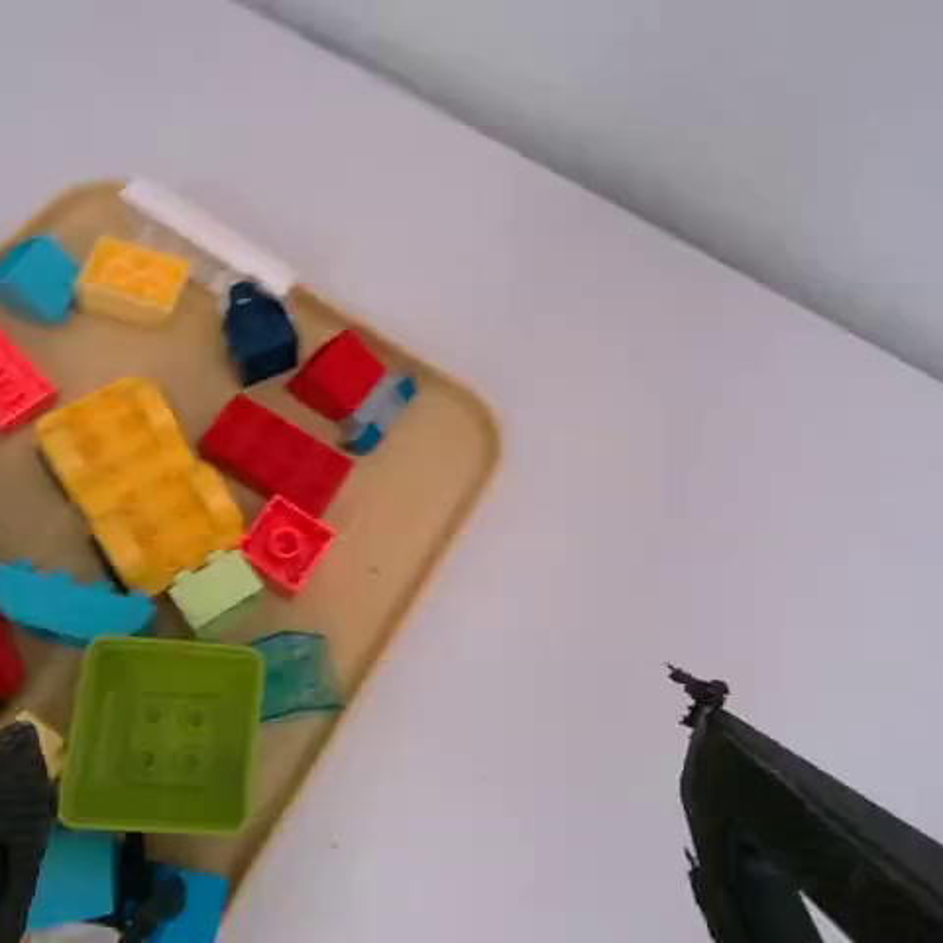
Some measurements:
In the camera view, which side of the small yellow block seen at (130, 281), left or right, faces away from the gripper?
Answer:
Left
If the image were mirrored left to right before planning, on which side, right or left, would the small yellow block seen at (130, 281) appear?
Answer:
Right
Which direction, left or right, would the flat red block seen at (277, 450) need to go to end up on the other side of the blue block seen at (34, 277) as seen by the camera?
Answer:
Left
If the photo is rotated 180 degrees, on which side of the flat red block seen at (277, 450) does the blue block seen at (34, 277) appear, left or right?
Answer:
Right
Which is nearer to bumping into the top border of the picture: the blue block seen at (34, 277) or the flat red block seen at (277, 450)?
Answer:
The blue block
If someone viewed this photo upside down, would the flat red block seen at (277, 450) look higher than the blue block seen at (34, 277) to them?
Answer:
Yes
